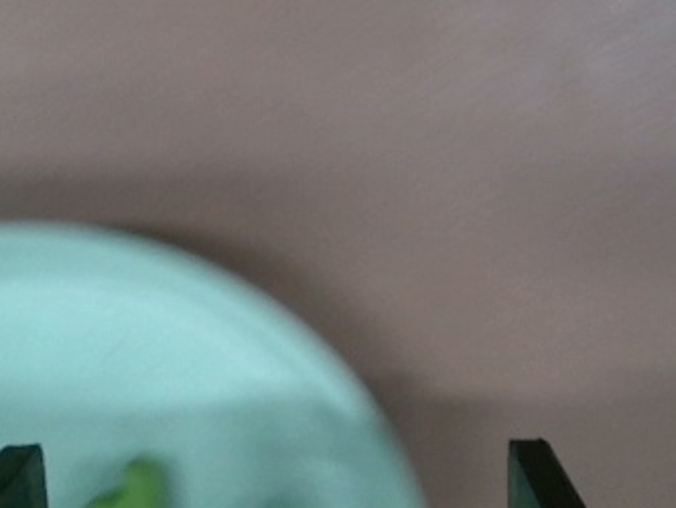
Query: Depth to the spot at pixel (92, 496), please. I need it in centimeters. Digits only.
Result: 21.4
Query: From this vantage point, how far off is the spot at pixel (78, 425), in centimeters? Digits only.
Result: 21.0
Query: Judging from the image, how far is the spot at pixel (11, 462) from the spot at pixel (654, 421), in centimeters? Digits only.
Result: 16.4
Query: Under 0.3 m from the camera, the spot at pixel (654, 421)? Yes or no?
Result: Yes
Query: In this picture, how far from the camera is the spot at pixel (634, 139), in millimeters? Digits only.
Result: 208
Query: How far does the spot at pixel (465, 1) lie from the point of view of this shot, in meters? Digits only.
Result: 0.201
